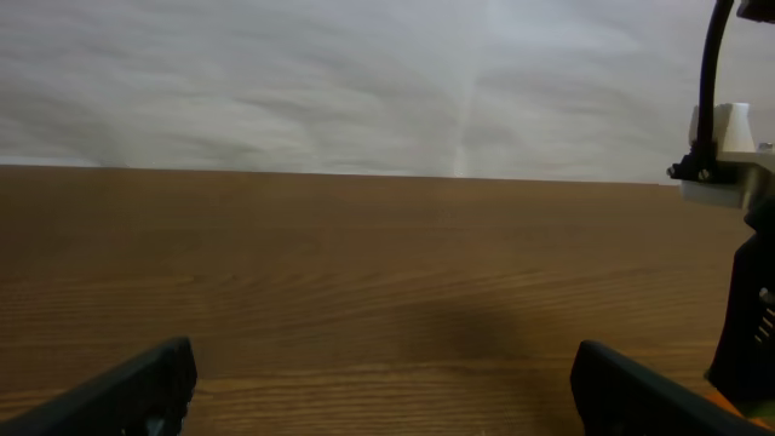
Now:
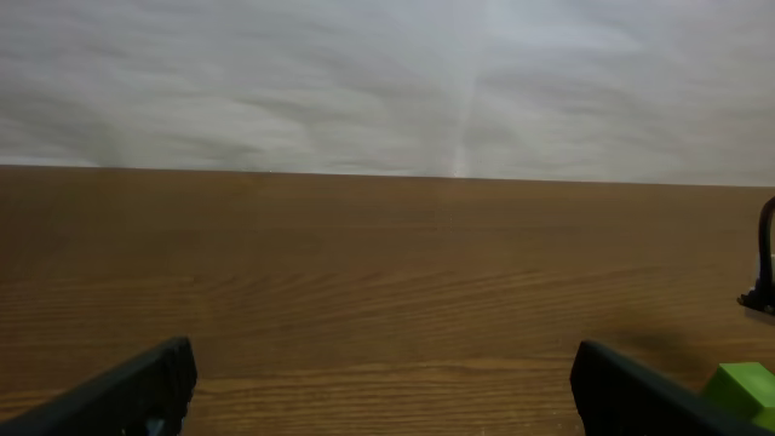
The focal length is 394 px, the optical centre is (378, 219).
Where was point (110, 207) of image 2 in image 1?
[110, 207]
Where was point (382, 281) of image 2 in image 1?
[381, 281]
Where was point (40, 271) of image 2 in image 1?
[39, 271]
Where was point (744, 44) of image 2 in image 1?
[742, 45]
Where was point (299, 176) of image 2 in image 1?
[299, 176]
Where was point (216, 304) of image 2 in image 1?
[216, 304]
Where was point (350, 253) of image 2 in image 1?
[350, 253]
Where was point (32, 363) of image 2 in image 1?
[31, 364]
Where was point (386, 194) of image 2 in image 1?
[386, 194]
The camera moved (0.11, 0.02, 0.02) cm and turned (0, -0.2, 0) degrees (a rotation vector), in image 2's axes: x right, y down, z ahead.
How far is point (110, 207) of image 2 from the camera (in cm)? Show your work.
Same point in image 1: (110, 207)
Lens distortion: small
With the camera's turn undone = (110, 207) rotated by (0, 0.2, 0) degrees = (112, 207)
Disparity in x = 112 − 110 = 2 px, too small to triangulate
Depth ≈ 49.2 cm
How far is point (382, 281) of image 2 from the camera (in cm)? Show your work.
Same point in image 1: (381, 281)
Lens distortion: small
With the camera's turn undone = (381, 281) rotated by (0, 0.2, 0) degrees = (382, 281)
Disparity in x = 382 − 382 = 0 px, too small to triangulate
Depth ≈ 41.6 cm
